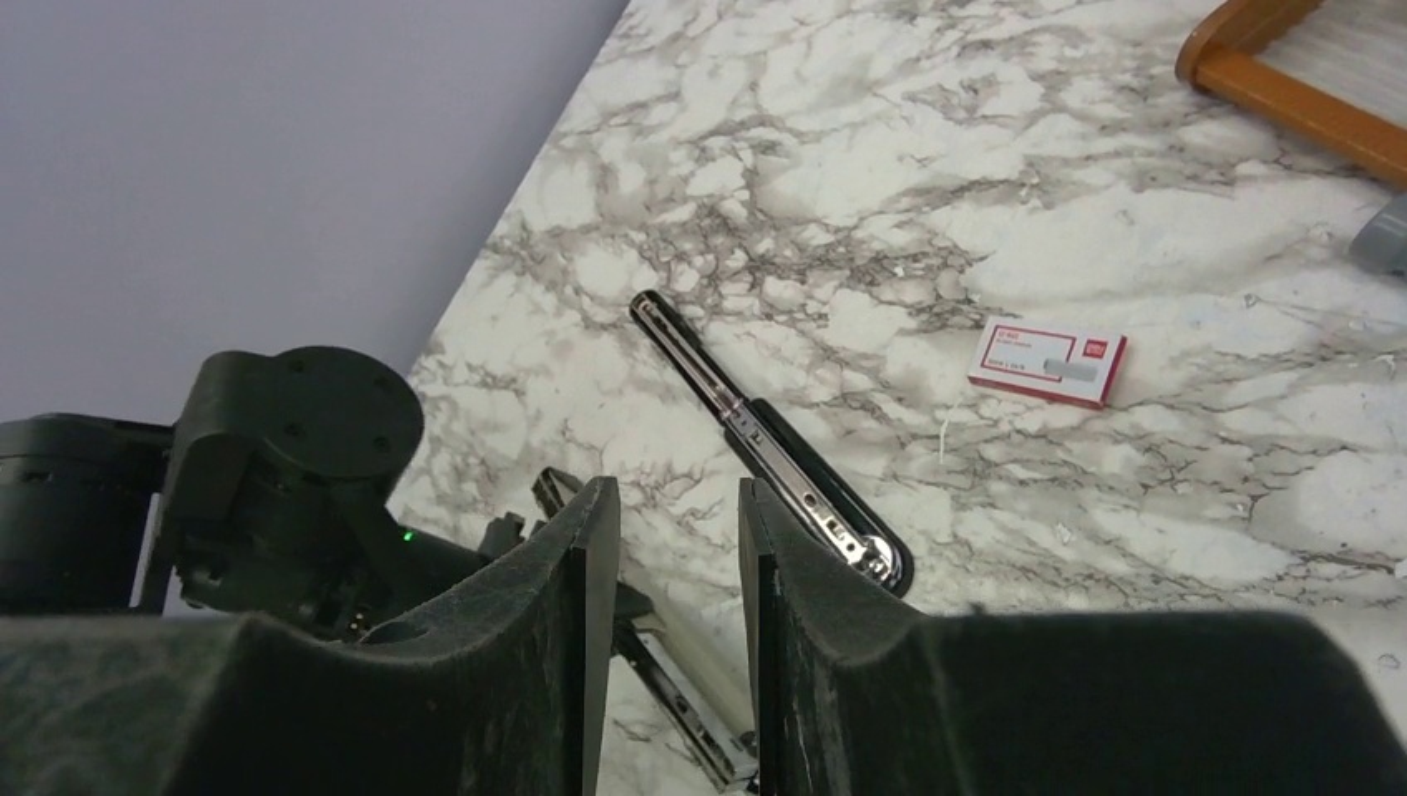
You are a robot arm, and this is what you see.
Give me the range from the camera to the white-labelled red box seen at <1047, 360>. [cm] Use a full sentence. The z-distance from the camera to the white-labelled red box seen at <1047, 360> is 37.8 centimeters.
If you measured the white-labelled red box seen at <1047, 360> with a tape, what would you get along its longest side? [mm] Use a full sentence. The estimated length of the white-labelled red box seen at <1047, 360> is 69 millimeters.
